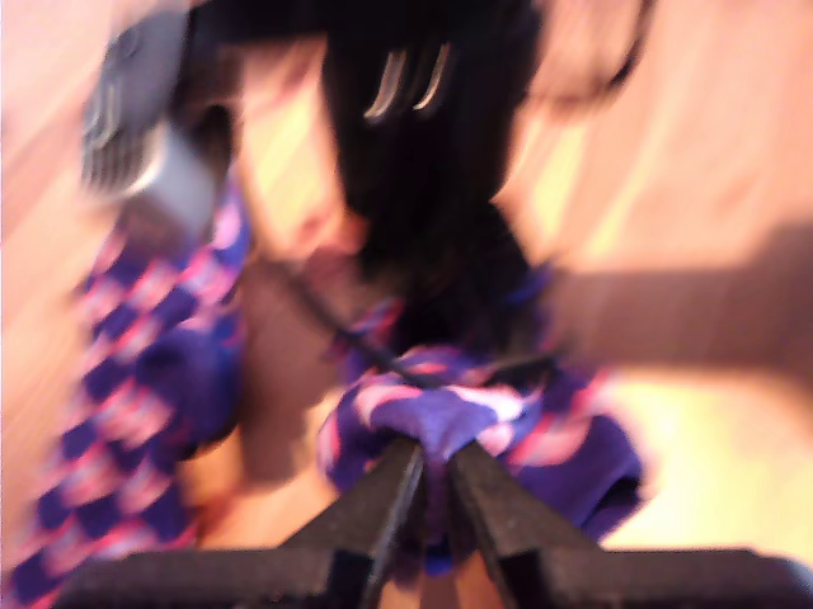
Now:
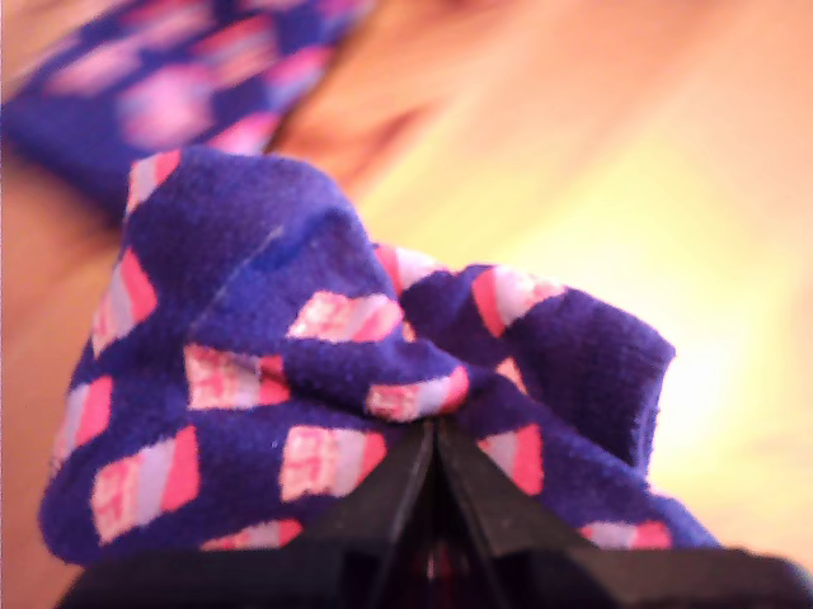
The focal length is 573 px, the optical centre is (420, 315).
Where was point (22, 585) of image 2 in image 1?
out of view
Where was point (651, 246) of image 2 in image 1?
out of view
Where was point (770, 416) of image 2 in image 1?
out of view
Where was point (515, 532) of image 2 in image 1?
on the gripper
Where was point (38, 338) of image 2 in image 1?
out of view
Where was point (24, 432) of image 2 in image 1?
out of view
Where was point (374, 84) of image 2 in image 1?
out of view
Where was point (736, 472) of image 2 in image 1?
out of view
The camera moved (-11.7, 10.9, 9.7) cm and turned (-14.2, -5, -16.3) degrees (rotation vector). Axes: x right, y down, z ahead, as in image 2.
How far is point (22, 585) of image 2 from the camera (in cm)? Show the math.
In image 1: out of view, so can't triangulate
Estimated depth ~ 13.9 cm
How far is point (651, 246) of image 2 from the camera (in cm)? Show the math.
In image 1: out of view, so can't triangulate
Estimated depth ~ 13.9 cm
